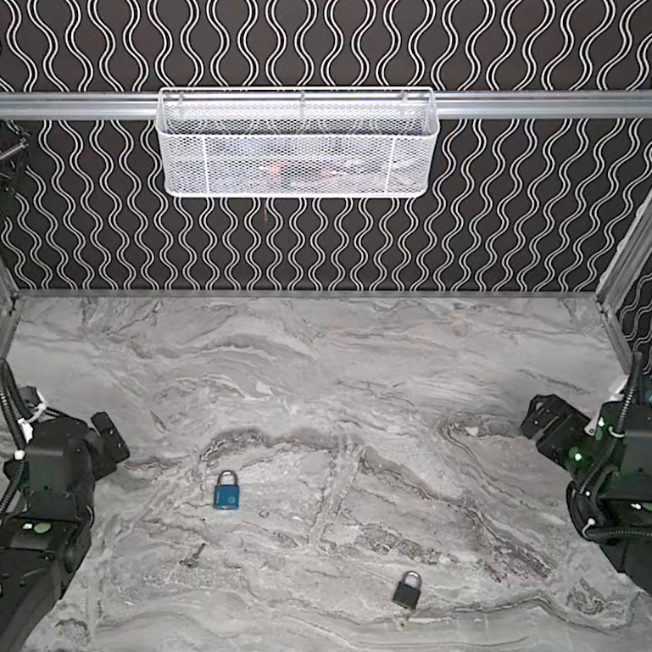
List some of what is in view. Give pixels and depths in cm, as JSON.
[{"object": "white wire mesh basket", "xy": [376, 150], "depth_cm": 95.9}]
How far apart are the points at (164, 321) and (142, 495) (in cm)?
36.0
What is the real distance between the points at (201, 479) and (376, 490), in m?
0.27
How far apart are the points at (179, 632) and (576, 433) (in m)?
0.57
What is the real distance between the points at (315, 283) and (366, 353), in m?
0.20
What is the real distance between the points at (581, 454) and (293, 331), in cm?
55.8
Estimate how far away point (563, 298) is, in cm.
122.7
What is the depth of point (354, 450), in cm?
101.0
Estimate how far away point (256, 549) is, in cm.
91.1
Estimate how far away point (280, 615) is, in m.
0.85
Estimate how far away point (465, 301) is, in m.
1.22
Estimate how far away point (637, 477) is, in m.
0.66
